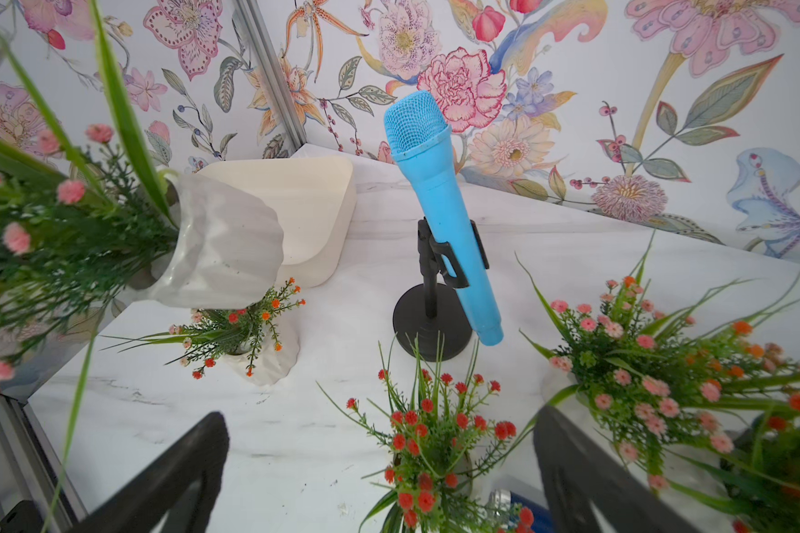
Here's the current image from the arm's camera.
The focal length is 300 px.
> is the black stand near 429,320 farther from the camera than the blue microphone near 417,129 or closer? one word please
Farther
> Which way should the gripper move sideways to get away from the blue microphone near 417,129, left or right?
Left
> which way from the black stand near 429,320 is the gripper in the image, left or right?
Left
